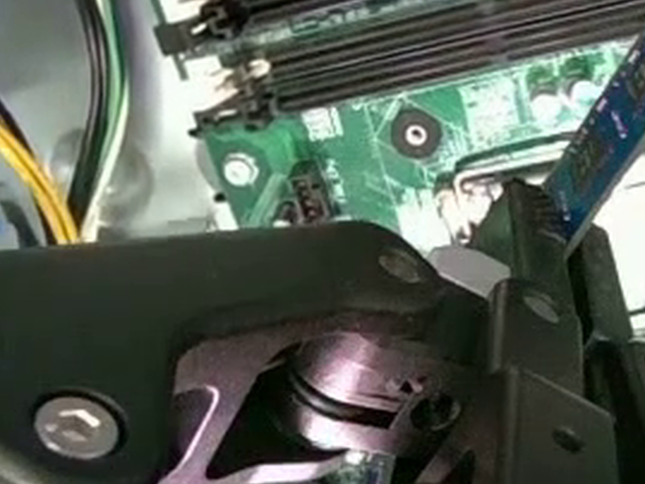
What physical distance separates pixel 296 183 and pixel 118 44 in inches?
1.96

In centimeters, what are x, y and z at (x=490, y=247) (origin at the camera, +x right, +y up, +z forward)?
(2.7, -0.1, 14.9)

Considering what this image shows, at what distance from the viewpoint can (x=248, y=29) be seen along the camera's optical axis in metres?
0.217

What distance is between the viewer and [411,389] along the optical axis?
115 mm

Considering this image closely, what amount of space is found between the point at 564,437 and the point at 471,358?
2.6 cm

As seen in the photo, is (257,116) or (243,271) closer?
(243,271)

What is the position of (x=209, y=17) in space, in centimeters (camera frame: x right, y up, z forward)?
(-2.3, 4.6, 20.7)

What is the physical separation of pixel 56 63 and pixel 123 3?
0.026 m

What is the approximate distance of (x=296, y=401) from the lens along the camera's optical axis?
4.47 inches

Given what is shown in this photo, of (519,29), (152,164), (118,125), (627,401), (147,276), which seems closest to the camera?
(147,276)

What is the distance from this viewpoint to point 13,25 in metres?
0.243

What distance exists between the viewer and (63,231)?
0.230m

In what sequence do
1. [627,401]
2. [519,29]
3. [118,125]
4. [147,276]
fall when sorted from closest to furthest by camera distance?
[147,276] < [627,401] < [519,29] < [118,125]

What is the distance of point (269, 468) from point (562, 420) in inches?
1.38

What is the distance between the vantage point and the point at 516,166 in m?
0.223

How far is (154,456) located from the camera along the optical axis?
3.00 inches

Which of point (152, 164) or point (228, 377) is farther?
point (152, 164)

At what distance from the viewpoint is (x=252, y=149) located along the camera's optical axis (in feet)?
0.769

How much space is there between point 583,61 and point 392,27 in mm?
44

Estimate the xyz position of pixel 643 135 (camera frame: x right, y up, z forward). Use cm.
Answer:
(5.1, 1.7, 14.8)

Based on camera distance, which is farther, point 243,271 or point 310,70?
point 310,70

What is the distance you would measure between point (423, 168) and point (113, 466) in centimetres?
16.4

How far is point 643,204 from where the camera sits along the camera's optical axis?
217mm
